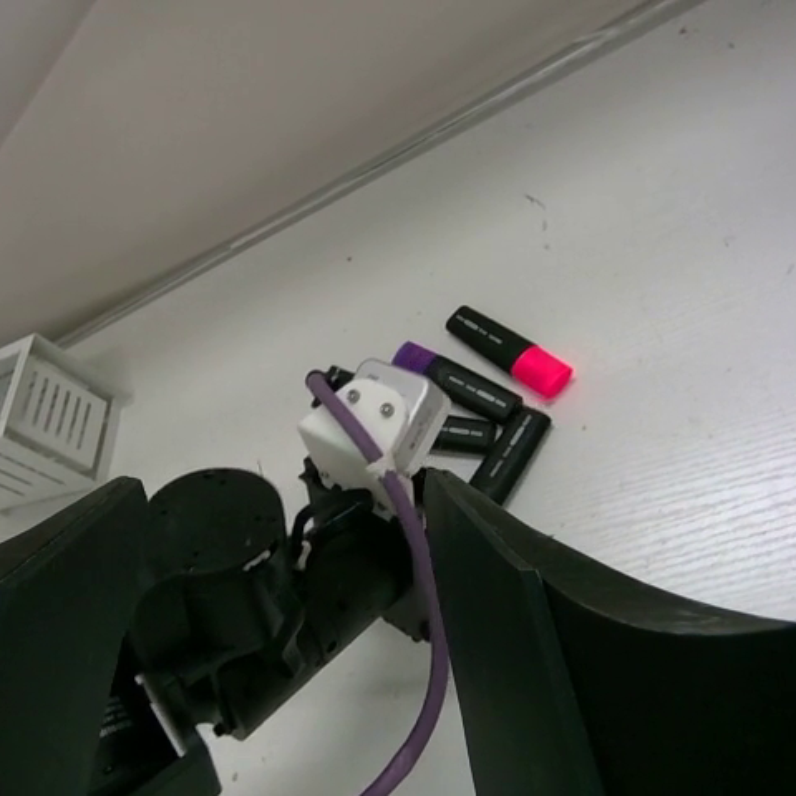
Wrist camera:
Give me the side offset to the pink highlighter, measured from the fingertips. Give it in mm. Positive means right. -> 148
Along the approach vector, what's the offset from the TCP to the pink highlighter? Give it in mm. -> 229
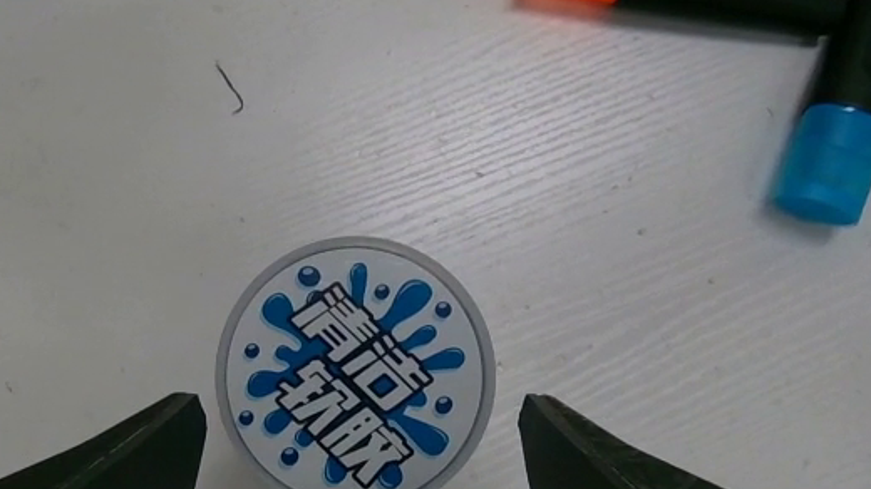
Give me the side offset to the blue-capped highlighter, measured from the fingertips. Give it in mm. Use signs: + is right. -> 149
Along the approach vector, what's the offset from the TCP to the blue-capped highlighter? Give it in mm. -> 95
